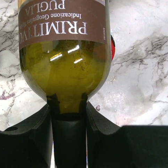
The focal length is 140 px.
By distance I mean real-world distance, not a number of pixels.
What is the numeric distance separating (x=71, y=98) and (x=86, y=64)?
2.7cm

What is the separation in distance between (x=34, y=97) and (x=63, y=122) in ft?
0.41

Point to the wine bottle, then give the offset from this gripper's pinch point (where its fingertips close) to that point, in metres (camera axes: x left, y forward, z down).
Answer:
(64, 70), offset (-0.004, -0.063, -0.029)

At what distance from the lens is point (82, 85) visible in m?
0.09

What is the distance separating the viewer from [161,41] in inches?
9.18

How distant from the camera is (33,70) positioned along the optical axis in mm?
86

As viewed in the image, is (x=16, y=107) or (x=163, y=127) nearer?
(x=163, y=127)

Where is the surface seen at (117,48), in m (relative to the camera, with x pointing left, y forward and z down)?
(-0.053, 0.224, -0.058)

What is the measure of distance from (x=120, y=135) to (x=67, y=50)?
0.06m

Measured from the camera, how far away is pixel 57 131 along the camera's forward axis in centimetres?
10.5

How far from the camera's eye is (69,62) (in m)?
0.08

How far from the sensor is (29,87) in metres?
0.21

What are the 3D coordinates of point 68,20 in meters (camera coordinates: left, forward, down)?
(0.009, 0.079, -0.036)

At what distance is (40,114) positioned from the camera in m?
0.10

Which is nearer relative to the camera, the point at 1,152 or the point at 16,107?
the point at 1,152

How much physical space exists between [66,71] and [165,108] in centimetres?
22.1

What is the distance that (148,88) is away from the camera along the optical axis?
234 millimetres

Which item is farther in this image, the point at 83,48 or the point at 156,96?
the point at 156,96
